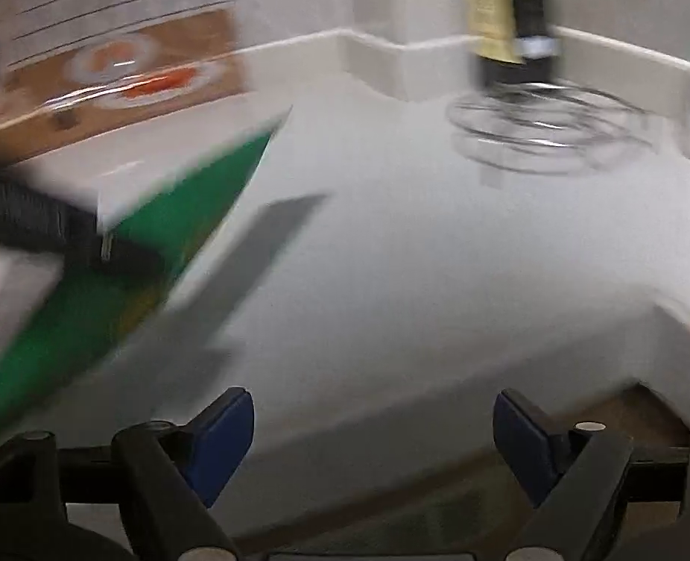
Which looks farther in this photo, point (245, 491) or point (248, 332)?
point (248, 332)

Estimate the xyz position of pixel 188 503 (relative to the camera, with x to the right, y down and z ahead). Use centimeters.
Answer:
(-2.2, 3.1, 7.0)

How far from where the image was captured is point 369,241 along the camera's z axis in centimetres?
35.6

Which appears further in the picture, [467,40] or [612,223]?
[467,40]

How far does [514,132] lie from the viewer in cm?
47.8

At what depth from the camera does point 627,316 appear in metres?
0.26

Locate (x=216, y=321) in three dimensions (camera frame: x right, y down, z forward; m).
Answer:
(-0.071, 0.023, 0.305)

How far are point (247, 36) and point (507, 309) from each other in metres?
0.55

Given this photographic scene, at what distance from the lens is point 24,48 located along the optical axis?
1.895 ft

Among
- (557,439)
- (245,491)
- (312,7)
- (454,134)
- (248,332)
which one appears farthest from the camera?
(312,7)

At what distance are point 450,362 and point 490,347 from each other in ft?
0.07

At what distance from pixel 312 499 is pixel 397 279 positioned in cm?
13.6

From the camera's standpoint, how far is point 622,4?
0.46 meters

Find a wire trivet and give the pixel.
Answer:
(552,122)

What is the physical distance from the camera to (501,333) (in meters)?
0.27

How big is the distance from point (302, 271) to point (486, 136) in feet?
0.78

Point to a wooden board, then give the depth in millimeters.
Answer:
(121, 90), 646 millimeters

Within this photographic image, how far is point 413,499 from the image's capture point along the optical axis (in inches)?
9.23

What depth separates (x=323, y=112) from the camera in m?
0.59
